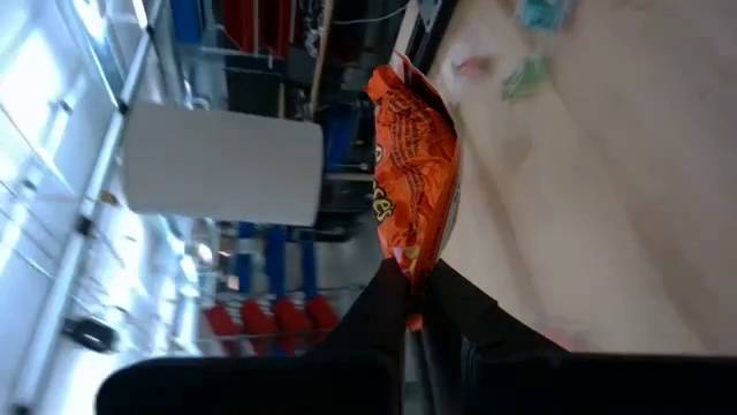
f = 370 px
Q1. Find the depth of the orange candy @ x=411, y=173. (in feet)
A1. 0.3 ft.

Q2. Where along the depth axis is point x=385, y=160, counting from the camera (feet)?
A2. 0.3 ft.

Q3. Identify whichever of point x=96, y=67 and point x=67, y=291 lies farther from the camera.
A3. Point x=96, y=67.

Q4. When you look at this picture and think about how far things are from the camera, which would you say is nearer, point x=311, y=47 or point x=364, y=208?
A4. Point x=311, y=47.

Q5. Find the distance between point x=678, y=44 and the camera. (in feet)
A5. 0.7 ft.

